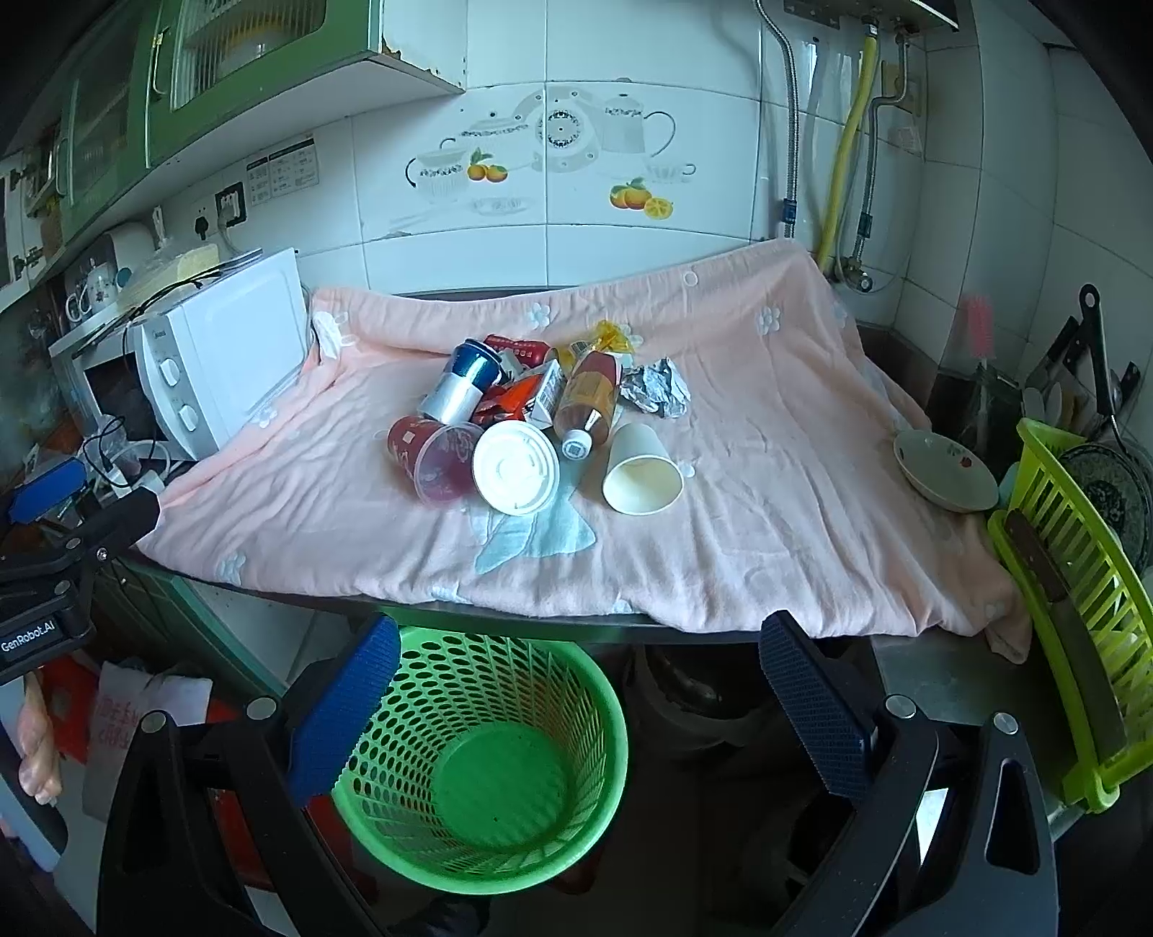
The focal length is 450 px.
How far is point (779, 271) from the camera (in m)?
0.556
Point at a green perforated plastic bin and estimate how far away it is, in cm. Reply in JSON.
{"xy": [482, 779], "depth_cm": 48.9}
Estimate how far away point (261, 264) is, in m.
0.486
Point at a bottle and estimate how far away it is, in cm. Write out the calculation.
Position in the image: (582, 421)
Edges: (561, 397), (613, 414)
Apparent size = √((613 − 561)² + (414 − 397)²) = 55 px
True size ≈ 6.1 cm
Distance from the camera = focal length × true size ÷ apparent size = 450 × 6.1 ÷ 55 = 49.9 cm
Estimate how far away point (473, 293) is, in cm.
68.1
